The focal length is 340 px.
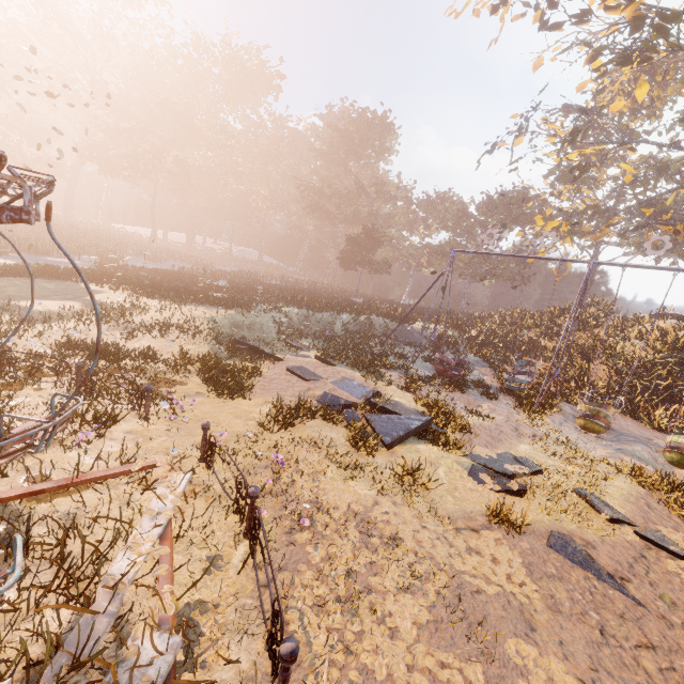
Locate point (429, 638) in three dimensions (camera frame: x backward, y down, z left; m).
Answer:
(-3.76, 3.26, -0.96)

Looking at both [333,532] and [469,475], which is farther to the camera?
[469,475]

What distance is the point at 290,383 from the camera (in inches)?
468

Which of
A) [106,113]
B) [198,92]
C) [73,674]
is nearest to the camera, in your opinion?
[73,674]

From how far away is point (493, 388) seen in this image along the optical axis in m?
16.8

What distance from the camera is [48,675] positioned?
231 centimetres

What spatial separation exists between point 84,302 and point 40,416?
10995 mm

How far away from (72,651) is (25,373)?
828 centimetres

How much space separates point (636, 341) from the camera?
18.5m

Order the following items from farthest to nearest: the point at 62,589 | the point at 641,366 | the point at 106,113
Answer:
the point at 106,113, the point at 641,366, the point at 62,589

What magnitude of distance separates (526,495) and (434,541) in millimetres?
3474

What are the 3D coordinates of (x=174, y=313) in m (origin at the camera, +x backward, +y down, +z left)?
(-14.95, -1.24, 7.31)

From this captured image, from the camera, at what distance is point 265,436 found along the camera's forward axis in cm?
740

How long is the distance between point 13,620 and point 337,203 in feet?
171

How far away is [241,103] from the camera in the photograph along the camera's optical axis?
58.4 meters

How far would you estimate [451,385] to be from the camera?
15.3 m

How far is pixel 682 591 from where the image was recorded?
5.57m

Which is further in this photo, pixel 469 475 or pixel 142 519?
pixel 469 475

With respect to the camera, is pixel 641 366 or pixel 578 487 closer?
pixel 578 487

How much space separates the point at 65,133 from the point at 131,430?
3017 inches

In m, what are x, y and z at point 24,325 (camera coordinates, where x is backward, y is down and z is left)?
(-10.33, -0.50, 9.60)

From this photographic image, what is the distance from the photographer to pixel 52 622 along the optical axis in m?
3.32

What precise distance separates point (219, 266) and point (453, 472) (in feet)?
199
